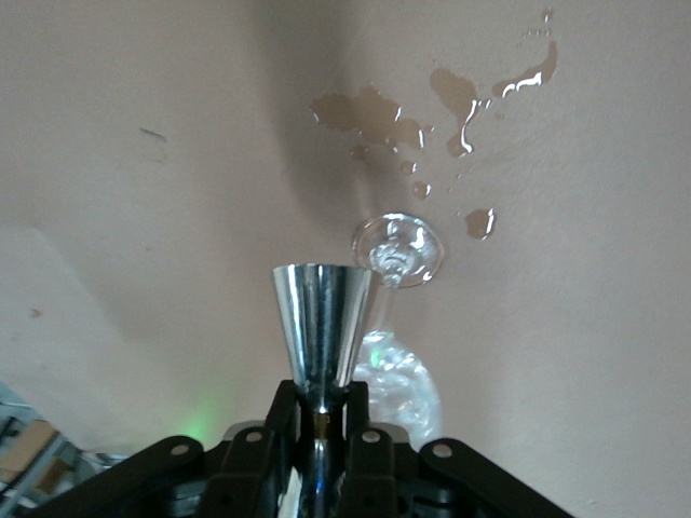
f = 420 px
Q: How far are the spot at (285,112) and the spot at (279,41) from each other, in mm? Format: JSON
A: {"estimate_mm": 42}
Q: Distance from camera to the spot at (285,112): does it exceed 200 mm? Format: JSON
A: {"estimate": true}
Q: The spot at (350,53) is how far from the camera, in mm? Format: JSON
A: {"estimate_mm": 235}
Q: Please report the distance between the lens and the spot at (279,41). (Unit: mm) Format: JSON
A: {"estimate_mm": 239}
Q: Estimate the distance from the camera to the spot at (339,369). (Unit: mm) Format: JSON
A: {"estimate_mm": 144}
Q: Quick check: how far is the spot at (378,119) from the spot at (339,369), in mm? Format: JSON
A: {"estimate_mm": 169}
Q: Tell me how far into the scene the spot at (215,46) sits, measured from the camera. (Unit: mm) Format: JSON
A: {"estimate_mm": 248}
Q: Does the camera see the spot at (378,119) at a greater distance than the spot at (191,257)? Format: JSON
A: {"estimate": false}
